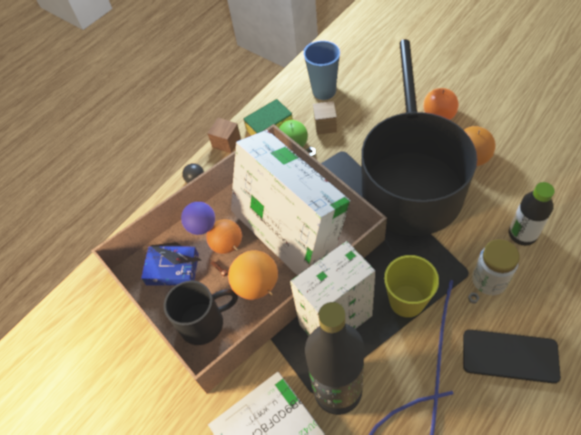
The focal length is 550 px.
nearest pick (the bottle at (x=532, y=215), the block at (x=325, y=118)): the bottle
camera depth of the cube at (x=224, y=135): 111cm
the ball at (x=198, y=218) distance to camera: 94cm
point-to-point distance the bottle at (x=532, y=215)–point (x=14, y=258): 164cm
